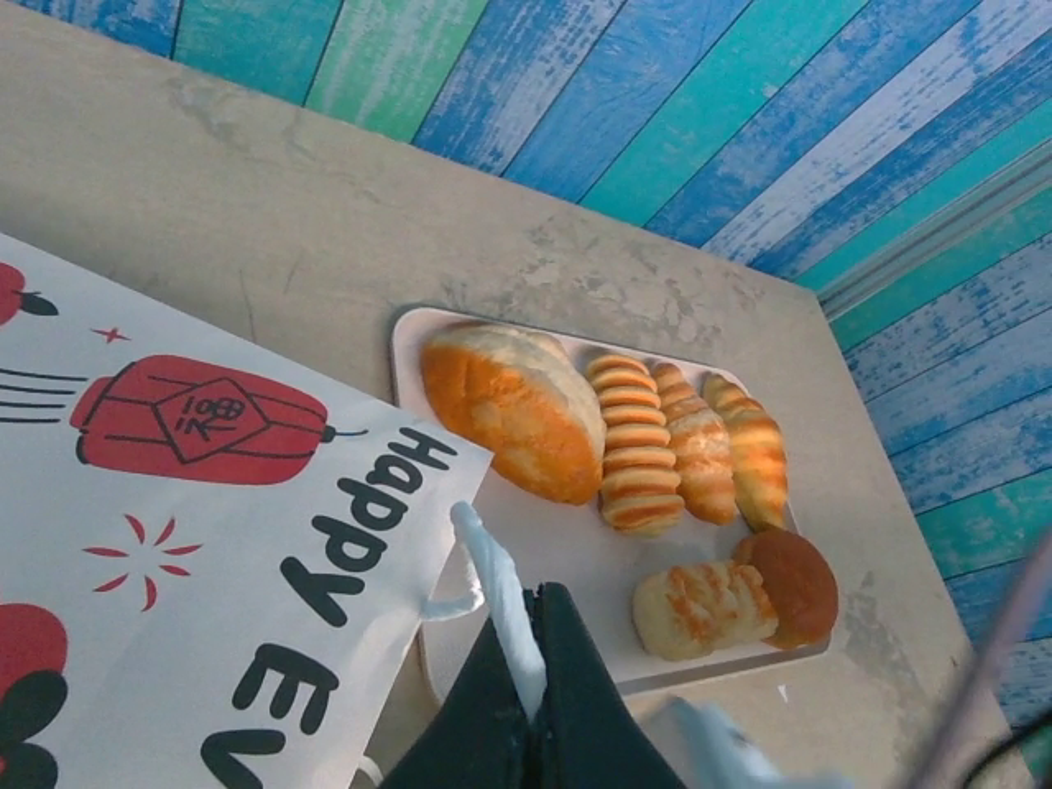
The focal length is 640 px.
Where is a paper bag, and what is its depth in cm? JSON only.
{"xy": [227, 533], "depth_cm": 13.7}
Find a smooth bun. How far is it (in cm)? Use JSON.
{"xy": [791, 566], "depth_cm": 49.5}
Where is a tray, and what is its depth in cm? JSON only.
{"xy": [561, 543], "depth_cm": 43.4}
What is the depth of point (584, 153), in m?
0.62
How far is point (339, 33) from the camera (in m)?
0.47
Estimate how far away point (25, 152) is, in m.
0.36
